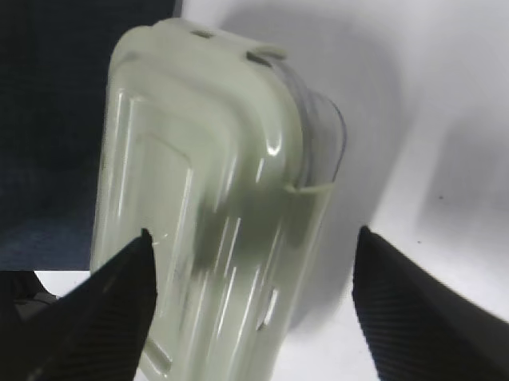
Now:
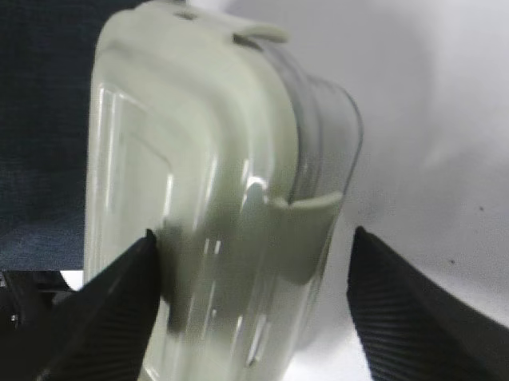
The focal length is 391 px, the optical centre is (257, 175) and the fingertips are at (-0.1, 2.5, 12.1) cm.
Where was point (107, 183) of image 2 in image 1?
[122, 179]
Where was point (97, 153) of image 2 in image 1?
[113, 152]
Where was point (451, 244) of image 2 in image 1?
[417, 227]
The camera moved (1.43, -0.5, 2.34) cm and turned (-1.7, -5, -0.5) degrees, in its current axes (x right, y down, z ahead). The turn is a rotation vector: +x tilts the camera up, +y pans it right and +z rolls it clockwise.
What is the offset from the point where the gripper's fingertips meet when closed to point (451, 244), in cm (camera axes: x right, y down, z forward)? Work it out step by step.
Match in image 1: (417, 227)
Lens distortion: small
With the camera's turn undone = (417, 227) rotated by (1.7, 5, 0.5) degrees = (457, 219)
Parallax in y = 219 − 244 = -25 px
Pixels from centre = 219 − 175 = 44 px
Depth = (focal length × move down − pixels from centre × move ahead) ÷ parallax = (391 × (-0.5) − 44 × 2.34) ÷ (-25) = (-195.5 − 102.96) ÷ (-25) = -298.46 ÷ (-25) = 11.9 cm
Right of the camera = (x − centre x) × depth ÷ focal length = (451 − 257) × 11.9 ÷ 391 = 5.9 cm
Down from the camera = (y − centre y) × depth ÷ focal length = (244 − 175) × 11.9 ÷ 391 = 2.1 cm
From the fingertips = (right, down, depth) − fingertips = (5.9, 2.1, 11.9) − (-0.1, 2.5, 12.1) = (6.0, -0.4, -0.2) cm
Between the fingers? no
